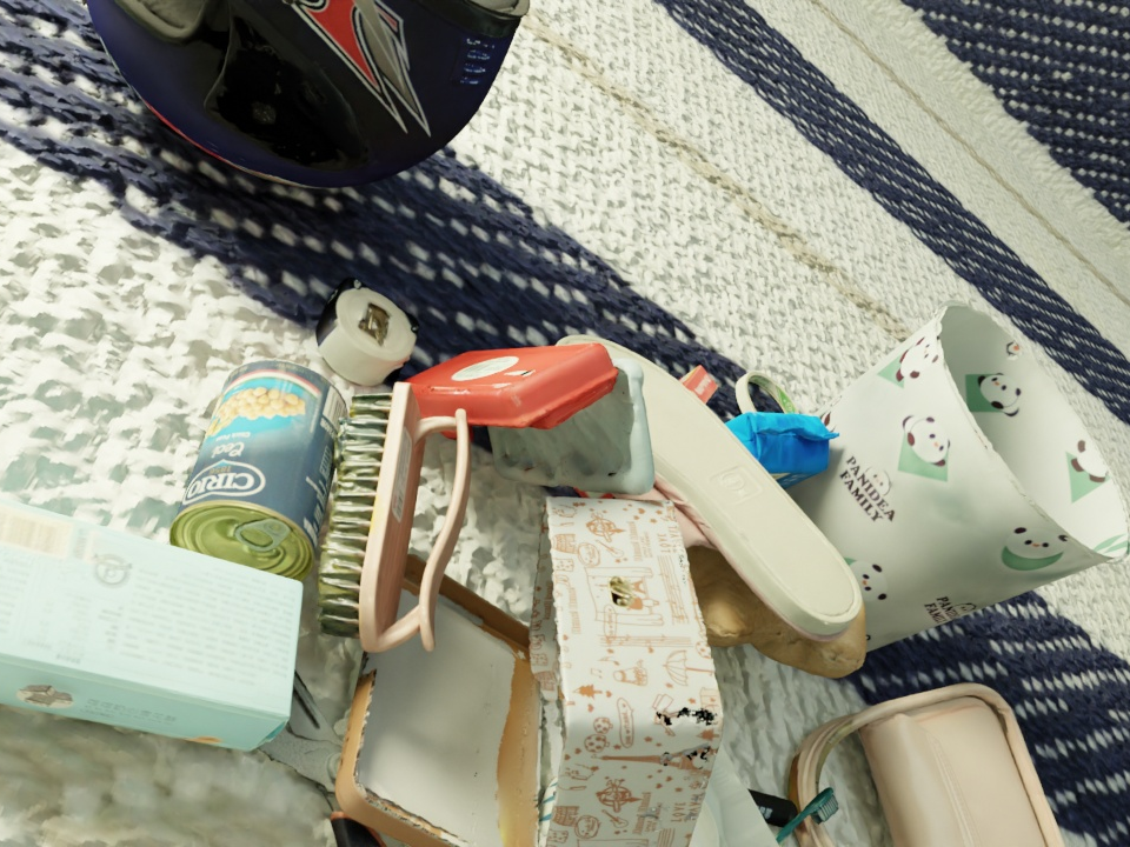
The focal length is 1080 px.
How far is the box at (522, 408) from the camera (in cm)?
68.4
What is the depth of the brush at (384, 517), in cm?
59.0
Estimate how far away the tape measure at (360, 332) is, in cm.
74.4
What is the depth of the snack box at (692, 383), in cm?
86.4
